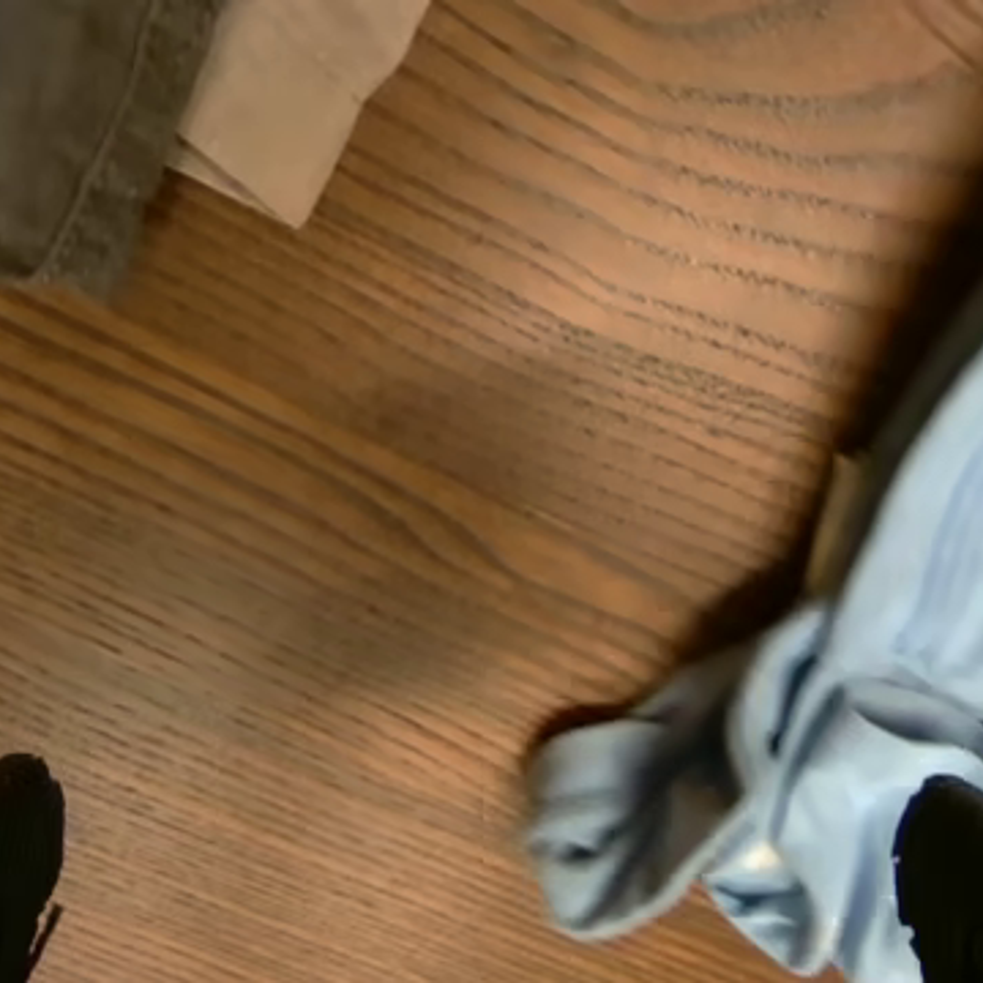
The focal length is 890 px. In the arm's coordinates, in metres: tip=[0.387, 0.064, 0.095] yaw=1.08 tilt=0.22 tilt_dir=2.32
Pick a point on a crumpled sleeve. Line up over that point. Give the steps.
Crumpled sleeve: pixel (634, 804)
Going straight down, the gripper lands at: (448, 534)
Gap right in the picture ~ 0.043 m
Gap up in the picture ~ -0.066 m
Picture right, in the arm's axes = (cos(yaw), sin(yaw)) = (cos(1.08), sin(1.08)) = (0.471, 0.882)
Picture up, in the arm's axes = (-sin(yaw), cos(yaw)) = (-0.882, 0.471)
Move = gap right * picture right + gap up * picture up = 0.043 * (0.471, 0.882) + (-0.066) * (-0.882, 0.471) = (0.078, 0.007) m
Goal = tip + move = (0.387, 0.064) + (0.078, 0.007) = (0.465, 0.071) m
Length of the move = sqrt(0.078**2 + 0.007**2) = 0.078 m
Lined up already (within 0.02 m)? 0.078 >= 0.02, so no
